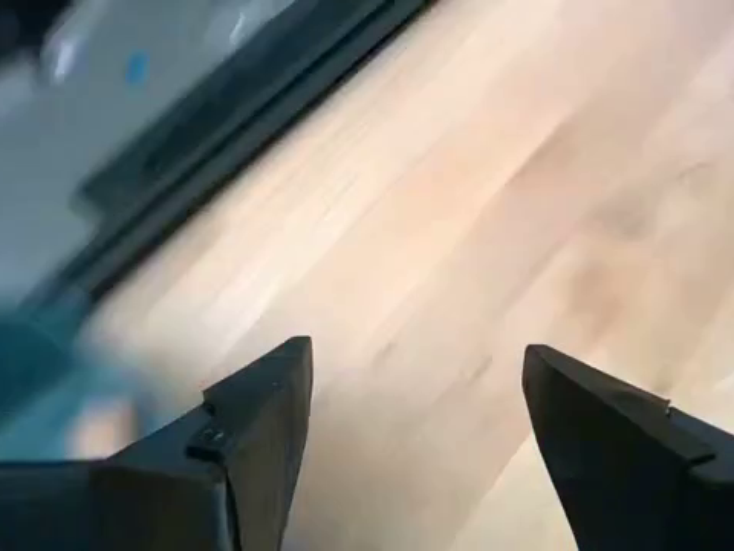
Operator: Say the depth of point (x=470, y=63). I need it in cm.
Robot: 29.6 cm.
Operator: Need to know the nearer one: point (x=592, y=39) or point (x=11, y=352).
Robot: Point (x=11, y=352).
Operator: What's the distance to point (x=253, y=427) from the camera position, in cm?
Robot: 6.7 cm.
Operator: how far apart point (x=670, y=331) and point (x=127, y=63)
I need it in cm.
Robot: 33.5 cm.
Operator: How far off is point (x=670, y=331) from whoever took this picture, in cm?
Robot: 26.4 cm.
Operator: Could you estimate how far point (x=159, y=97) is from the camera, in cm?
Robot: 27.6 cm.
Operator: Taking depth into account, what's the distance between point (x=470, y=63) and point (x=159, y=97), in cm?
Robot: 17.9 cm.
